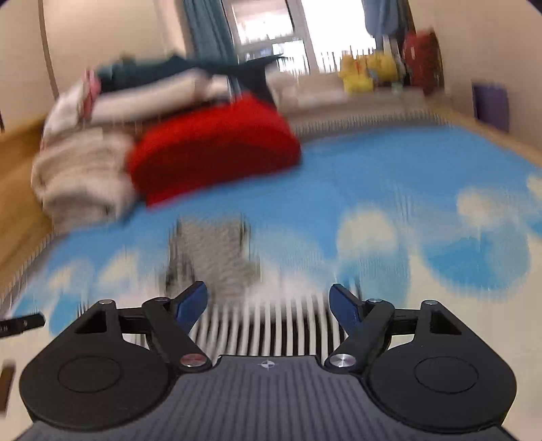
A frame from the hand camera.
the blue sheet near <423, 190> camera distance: 21.0 in
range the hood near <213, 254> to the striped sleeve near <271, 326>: 7.4 in
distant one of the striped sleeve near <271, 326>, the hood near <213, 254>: The hood
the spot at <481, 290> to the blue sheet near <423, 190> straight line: 12.7 in
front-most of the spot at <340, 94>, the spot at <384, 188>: The spot at <384, 188>
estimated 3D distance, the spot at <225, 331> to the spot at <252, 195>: 17.4 in
